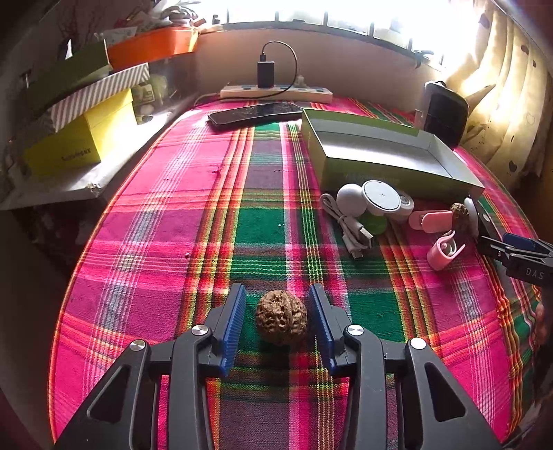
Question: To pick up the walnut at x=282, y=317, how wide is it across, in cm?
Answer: 2.7cm

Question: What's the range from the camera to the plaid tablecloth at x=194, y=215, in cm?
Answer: 17.1cm

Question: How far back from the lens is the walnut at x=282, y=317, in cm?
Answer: 10.0cm

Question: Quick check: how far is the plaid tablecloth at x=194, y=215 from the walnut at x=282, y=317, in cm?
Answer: 11.7cm

